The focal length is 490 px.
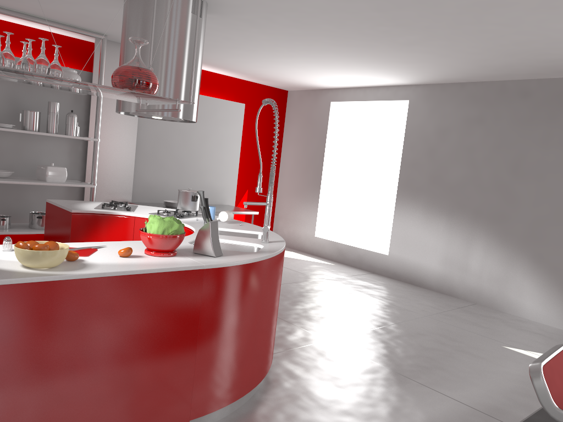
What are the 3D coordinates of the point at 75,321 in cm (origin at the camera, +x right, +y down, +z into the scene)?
(-82, 44, 194)

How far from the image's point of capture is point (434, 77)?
5.79m

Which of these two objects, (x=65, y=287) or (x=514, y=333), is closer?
(x=65, y=287)

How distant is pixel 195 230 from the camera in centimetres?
331

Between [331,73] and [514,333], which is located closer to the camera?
[514,333]

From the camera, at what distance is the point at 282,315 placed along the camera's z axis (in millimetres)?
4506

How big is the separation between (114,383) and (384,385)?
1880 mm

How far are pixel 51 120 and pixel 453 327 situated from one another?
15.0 ft

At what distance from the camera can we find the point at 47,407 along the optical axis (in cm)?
192

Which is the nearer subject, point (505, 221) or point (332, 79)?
point (505, 221)

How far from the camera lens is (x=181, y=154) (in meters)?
6.68

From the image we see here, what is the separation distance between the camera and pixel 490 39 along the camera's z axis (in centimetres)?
406

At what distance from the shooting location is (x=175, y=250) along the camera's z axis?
8.16 ft

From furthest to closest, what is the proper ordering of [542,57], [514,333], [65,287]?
[514,333], [542,57], [65,287]

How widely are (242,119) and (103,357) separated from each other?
18.4ft

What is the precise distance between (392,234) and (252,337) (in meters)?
4.29

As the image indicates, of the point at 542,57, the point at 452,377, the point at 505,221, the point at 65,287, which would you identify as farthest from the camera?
the point at 505,221

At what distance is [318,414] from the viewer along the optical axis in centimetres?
278

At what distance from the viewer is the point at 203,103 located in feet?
22.3

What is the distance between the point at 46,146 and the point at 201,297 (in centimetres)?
407

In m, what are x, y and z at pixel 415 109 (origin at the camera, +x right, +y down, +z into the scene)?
(1.76, -1.34, 6.39)

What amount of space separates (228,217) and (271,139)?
14.9 feet

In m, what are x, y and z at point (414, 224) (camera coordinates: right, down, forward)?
(1.74, 0.18, 6.38)
